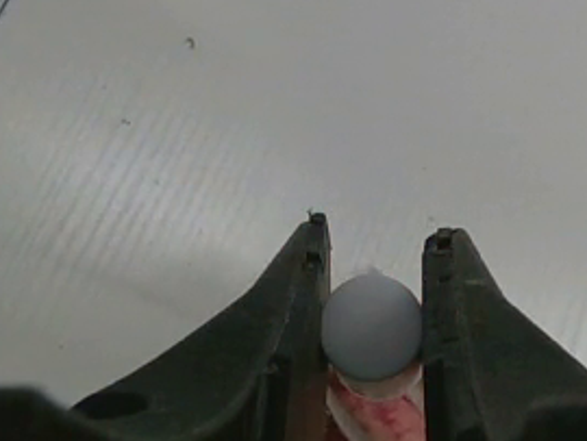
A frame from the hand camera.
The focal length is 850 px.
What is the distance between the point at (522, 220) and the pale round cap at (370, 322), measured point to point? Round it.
About 15 cm.
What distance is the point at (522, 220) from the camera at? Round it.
About 26 cm.
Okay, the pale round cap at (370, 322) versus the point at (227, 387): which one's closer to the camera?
The point at (227, 387).
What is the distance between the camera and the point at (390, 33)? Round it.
About 26 cm.
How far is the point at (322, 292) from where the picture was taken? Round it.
About 12 cm.
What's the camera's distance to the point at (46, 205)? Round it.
About 24 cm.
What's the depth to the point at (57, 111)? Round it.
About 24 cm.
